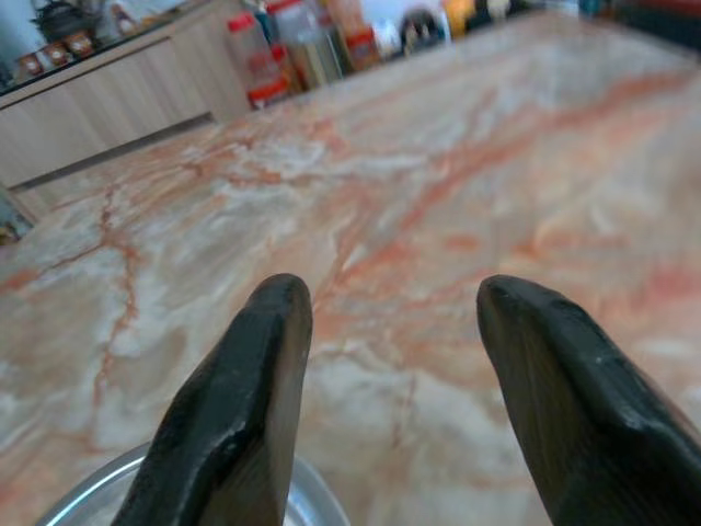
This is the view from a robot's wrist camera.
**If you measured from the camera, would pixel [617, 133] or pixel [267, 117] be closer?
A. pixel [267, 117]
B. pixel [617, 133]**
B

**What depth would a depth sensor at the camera report for pixel [479, 77]?
A. 110.9 cm
B. 55.2 cm**
B

**Is pixel [642, 330] more than 47 cm from where the picture was taken?
A. Yes
B. No**
B

**Pixel [601, 310] closer than pixel [543, 145]?
A. Yes
B. No**
A

**Using depth, how far is pixel [617, 133] from pixel [601, 310]?
A. 9.5 cm
B. 19.7 cm**
B

**How far into the scene is pixel [527, 87], counting from the camera?
A. 19.4 cm
B. 12.4 cm
C. 30.6 cm
D. 48.1 cm**
D

